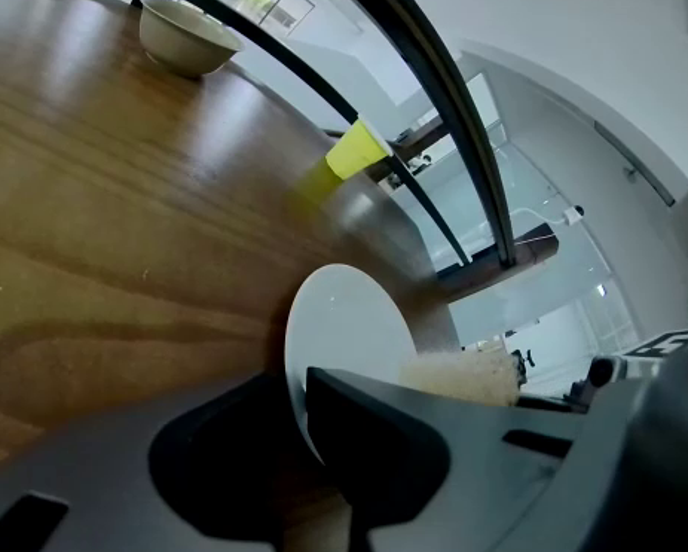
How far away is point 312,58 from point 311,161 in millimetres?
1737

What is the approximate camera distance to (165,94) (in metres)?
0.11

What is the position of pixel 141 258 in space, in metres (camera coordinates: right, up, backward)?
(-0.088, 0.007, -0.074)

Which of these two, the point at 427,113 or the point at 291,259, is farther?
the point at 427,113

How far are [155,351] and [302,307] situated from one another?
86 mm

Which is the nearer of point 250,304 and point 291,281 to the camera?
point 250,304

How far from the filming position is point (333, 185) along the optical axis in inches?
11.14

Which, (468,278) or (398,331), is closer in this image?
(398,331)

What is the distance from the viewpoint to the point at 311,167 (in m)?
0.26

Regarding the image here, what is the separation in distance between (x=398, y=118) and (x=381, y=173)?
55.7cm

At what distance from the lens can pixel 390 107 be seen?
5.778 ft

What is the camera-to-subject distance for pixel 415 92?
247.4 cm

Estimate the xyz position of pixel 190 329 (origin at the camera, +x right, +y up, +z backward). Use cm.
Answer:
(-6.6, -2.5, -8.3)

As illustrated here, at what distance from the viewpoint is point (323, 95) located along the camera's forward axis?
1.256ft

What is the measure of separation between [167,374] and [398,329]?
18.1 cm

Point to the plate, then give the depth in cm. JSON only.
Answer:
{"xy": [346, 320], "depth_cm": 16.5}

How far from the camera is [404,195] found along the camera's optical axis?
3690 mm

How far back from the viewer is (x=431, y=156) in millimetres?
3796
